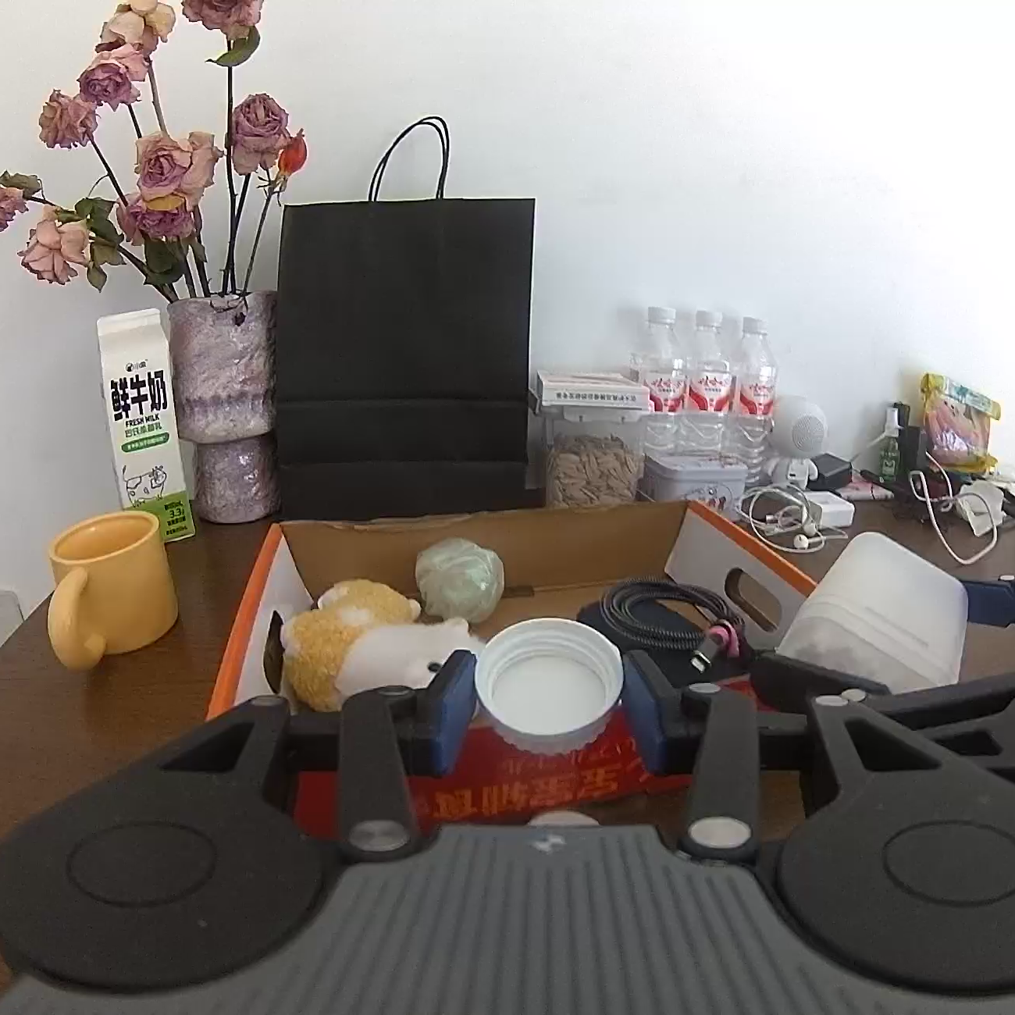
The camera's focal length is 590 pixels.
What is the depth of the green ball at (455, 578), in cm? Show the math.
True span: about 6.2 cm
Edges: (414, 571), (503, 588)
Span in the image = sqrt((503 - 414)^2 + (588 - 571)^2) = 91 px
Depth = focal length * true span / span in the image = 590 * 6.2 / 91 = 40.2 cm
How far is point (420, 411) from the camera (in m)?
0.55
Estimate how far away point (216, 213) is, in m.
0.51
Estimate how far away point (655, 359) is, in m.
0.66
